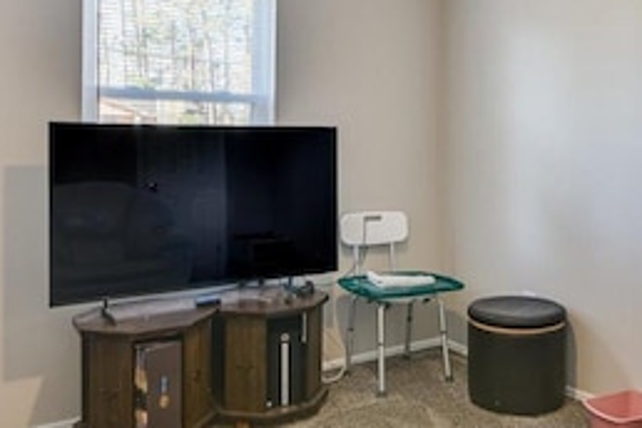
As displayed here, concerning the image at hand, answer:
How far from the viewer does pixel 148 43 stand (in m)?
3.43

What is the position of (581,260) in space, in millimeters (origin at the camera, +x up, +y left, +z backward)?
(-234, -1345, -3313)

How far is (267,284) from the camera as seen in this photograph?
3693mm

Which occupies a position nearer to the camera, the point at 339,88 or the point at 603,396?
the point at 603,396

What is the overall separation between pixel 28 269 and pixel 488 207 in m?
2.37

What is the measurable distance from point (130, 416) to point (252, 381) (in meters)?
0.54

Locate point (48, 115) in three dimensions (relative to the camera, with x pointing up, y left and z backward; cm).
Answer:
(46, 118, -327)

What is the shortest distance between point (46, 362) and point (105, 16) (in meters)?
1.60

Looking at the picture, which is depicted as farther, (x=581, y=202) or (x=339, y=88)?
(x=339, y=88)

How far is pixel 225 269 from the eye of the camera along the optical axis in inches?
133

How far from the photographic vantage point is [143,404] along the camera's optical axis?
118 inches

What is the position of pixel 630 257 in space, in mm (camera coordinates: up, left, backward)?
(-207, -1485, -3039)

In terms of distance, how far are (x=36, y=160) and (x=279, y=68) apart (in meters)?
1.26

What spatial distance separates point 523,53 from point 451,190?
1.01m

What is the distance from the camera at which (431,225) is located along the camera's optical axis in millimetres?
4272

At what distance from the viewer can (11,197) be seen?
10.6 feet

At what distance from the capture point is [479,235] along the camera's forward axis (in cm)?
402

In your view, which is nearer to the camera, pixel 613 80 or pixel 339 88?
pixel 613 80

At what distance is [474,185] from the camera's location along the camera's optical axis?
4026mm

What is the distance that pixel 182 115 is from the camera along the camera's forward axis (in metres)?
3.55

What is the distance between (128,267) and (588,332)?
2.21 meters
